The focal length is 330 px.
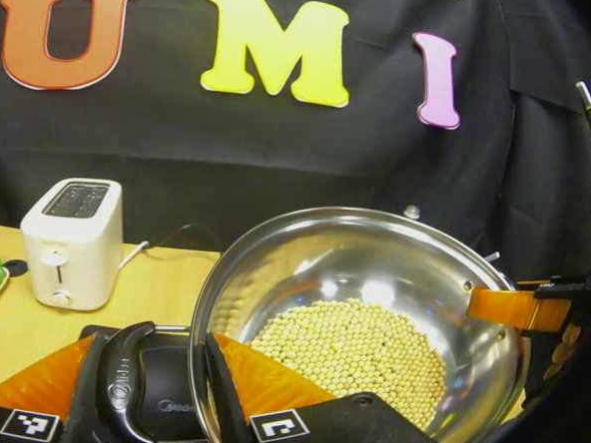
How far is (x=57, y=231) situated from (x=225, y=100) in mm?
461

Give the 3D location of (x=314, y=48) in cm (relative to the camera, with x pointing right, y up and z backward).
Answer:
(8.3, 43.4, -64.0)

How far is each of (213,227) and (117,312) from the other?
13.96 inches

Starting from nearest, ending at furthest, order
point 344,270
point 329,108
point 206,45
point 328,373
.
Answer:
point 328,373 → point 344,270 → point 206,45 → point 329,108

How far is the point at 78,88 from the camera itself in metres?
0.477

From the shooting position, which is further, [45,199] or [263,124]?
[263,124]

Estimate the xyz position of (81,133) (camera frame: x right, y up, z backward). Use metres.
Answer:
(-0.423, 0.209, -0.517)

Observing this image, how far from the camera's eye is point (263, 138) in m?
0.672

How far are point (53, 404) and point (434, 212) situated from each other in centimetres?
101.4

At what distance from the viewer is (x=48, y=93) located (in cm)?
44.9

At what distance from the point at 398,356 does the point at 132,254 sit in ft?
1.619

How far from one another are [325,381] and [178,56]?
66.0 cm

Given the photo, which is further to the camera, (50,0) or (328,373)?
(50,0)

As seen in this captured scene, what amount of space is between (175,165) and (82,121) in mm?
228

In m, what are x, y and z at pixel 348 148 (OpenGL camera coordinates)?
(0.136, 0.189, -0.741)

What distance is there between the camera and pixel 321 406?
82 mm

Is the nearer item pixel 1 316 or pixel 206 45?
pixel 1 316

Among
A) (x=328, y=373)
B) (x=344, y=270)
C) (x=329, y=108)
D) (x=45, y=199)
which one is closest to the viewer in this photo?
(x=328, y=373)

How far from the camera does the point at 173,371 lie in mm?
297

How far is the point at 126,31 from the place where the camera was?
473 mm

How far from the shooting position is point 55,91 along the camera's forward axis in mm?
454

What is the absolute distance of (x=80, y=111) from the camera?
19.62 inches

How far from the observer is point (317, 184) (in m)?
0.747
